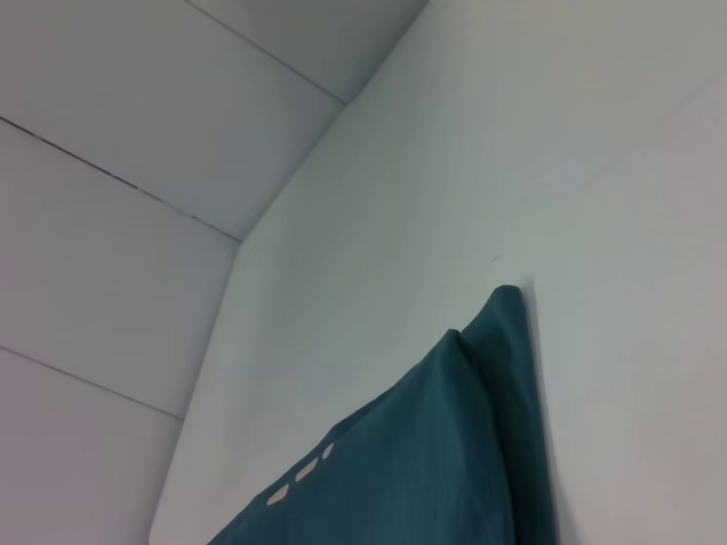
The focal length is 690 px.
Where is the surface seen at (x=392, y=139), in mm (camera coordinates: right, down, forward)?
(26, -155, 782)

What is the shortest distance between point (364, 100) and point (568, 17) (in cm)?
48.8

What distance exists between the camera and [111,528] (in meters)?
0.90

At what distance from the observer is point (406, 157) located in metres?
0.71

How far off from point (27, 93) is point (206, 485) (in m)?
0.67

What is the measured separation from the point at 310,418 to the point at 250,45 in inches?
23.88

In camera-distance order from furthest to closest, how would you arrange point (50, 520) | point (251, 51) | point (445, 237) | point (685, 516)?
1. point (251, 51)
2. point (50, 520)
3. point (445, 237)
4. point (685, 516)

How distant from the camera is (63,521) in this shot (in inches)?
34.04

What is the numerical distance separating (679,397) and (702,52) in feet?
0.66

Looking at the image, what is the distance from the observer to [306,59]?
3.301 feet

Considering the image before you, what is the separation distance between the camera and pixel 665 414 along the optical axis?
0.28 meters

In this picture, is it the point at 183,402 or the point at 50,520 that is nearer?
the point at 50,520

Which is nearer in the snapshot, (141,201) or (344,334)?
(344,334)

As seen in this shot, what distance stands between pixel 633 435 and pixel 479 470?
88 millimetres

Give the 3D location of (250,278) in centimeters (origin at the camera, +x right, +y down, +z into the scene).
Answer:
(-19.1, 0.6, 109.9)

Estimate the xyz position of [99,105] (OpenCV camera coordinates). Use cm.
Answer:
(-41.7, -26.3, 107.2)

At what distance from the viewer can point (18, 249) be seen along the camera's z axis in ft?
3.36

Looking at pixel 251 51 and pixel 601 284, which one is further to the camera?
pixel 251 51

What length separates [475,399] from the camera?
0.39 meters

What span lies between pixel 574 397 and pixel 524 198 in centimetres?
17.1

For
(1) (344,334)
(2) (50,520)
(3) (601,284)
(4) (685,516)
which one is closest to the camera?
(4) (685,516)

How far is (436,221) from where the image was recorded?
0.57 metres

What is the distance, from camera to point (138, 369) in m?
1.04
